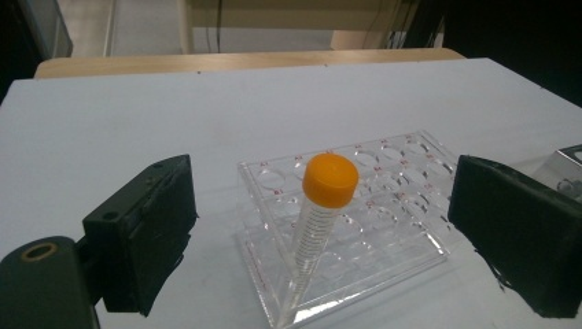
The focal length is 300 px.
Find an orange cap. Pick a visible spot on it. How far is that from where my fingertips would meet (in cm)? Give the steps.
Where the fingertips would meet: at (317, 169), depth ≈ 11.2 cm
Orange cap: at (330, 178), depth ≈ 11.2 cm
Ahead = object depth - fingertip depth = 11.2 - 11.2 = 0.0 cm
Right of the fingertips ≈ 0.5 cm
Down from the fingertips ≈ 0.3 cm
Straight-line distance = √(ahead² + right² + down²) = √(0.0² + 0.5² + 0.3²) = 0.6 cm
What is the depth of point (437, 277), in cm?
22.6
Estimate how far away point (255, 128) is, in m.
0.331
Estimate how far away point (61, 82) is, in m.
0.340
